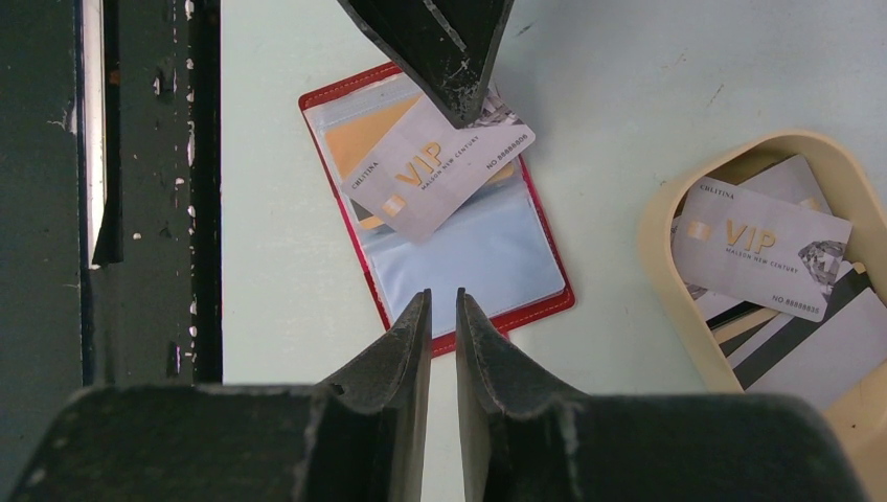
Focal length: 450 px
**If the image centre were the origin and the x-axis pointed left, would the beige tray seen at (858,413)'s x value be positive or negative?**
negative

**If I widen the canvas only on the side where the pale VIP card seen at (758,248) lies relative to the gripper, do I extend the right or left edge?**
right

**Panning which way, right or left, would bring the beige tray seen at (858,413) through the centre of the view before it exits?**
right

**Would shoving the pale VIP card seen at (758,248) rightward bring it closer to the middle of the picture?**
no

